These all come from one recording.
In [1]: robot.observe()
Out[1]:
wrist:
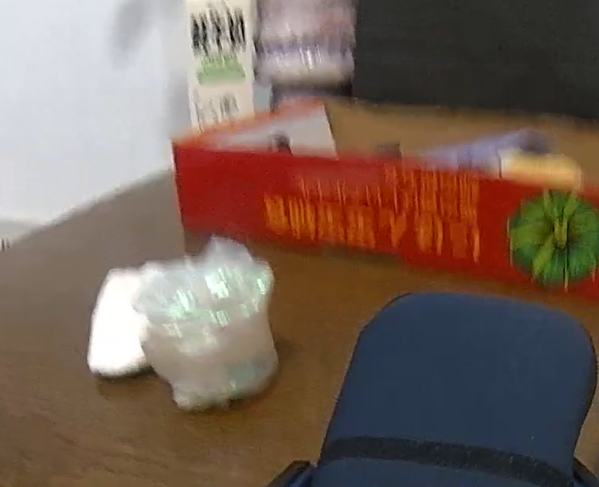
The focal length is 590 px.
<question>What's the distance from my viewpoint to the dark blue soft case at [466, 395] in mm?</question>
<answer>About 116mm</answer>
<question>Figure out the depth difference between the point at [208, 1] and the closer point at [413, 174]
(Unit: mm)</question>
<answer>About 255mm</answer>
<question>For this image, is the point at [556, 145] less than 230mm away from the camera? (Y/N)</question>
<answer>N</answer>
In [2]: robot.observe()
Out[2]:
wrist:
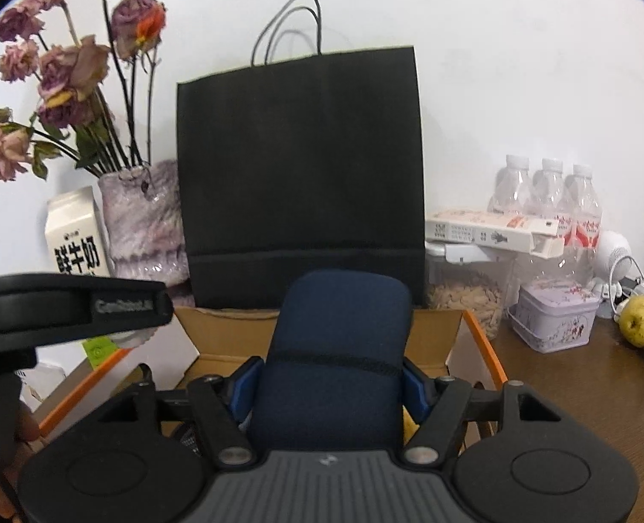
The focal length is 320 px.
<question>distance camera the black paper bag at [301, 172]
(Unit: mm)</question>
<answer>About 296mm</answer>
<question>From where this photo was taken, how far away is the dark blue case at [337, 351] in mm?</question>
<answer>About 112mm</answer>
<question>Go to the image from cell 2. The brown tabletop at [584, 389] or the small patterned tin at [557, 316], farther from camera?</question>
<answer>The small patterned tin</answer>
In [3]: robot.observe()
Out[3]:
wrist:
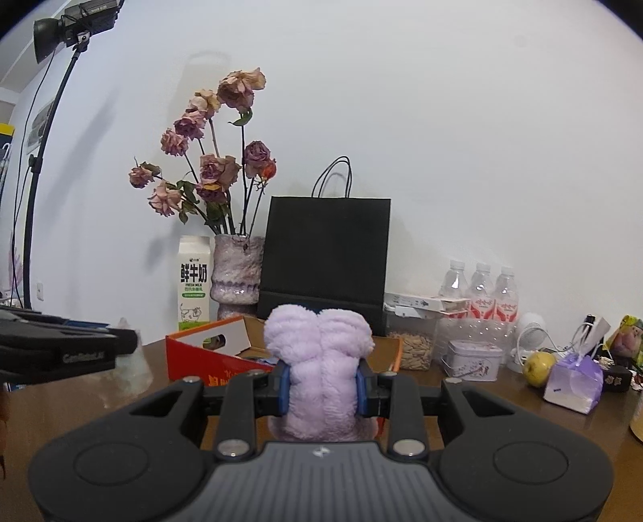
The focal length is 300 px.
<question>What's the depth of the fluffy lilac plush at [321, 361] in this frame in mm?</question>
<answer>About 123mm</answer>
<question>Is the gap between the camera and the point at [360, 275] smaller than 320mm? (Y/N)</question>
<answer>N</answer>
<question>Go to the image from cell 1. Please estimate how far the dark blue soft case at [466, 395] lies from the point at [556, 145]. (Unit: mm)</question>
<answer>About 447mm</answer>
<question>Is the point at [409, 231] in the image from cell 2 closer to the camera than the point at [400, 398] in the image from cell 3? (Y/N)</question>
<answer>N</answer>
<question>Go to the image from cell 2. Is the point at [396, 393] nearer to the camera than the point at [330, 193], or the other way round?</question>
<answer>The point at [396, 393]</answer>
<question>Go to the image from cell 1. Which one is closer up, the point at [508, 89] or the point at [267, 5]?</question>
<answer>The point at [508, 89]</answer>
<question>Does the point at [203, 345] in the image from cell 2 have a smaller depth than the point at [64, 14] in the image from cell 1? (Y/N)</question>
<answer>Y</answer>
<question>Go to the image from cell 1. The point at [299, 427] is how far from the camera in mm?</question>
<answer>About 229mm</answer>
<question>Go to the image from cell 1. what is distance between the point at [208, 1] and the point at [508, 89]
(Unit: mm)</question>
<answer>About 328mm</answer>
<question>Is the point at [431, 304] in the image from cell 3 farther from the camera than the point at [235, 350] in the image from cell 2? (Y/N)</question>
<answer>Y</answer>
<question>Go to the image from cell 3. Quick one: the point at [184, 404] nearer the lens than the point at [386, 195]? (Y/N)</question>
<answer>Y</answer>
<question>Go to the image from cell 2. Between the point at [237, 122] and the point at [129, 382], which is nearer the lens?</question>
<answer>The point at [129, 382]</answer>
